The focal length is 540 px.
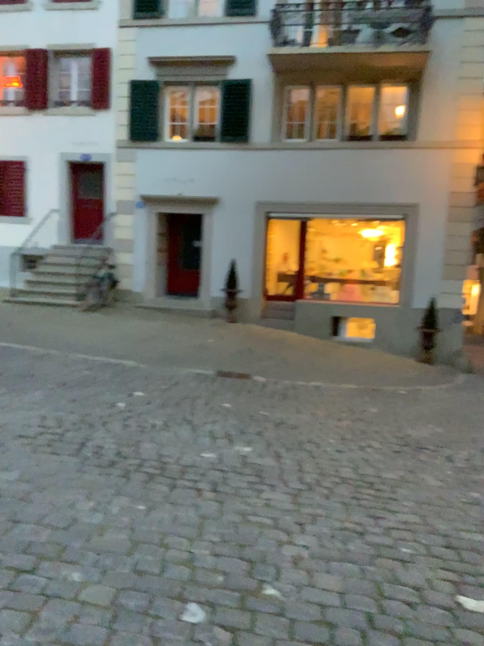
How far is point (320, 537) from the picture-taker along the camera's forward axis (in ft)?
9.14

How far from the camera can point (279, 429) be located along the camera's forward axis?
4.78 meters

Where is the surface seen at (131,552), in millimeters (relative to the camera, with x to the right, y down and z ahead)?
(-493, 1061, 2412)

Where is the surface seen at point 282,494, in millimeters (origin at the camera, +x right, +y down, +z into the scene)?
(253, 1095, 3297)

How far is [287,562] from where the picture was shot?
2.50 m

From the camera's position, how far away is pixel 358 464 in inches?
160

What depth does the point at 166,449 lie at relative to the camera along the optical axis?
3898mm

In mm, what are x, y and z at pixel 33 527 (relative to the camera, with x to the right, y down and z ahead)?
(-983, 997, 2537)

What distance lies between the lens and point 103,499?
9.55 ft

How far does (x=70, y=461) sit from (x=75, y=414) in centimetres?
111

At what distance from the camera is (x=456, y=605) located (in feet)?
7.64

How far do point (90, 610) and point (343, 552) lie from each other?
4.11ft

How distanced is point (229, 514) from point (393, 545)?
872 mm

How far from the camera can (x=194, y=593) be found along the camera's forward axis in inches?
86.0

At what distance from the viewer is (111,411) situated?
470 cm
